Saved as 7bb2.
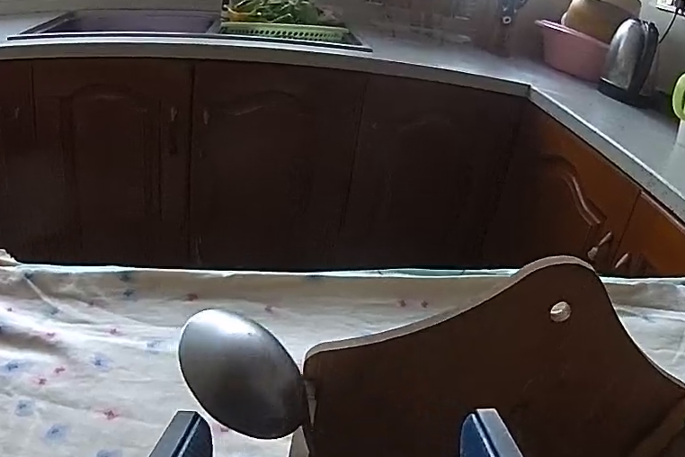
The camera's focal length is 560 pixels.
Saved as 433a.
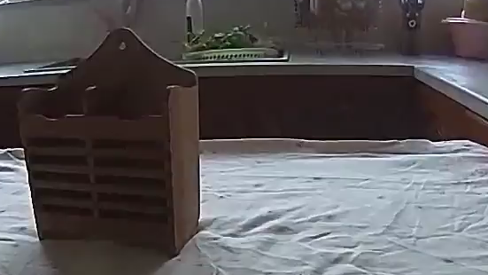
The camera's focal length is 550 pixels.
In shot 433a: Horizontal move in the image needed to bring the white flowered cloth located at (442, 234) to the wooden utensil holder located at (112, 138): left.
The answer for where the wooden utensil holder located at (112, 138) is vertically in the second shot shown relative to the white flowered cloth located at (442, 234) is up.
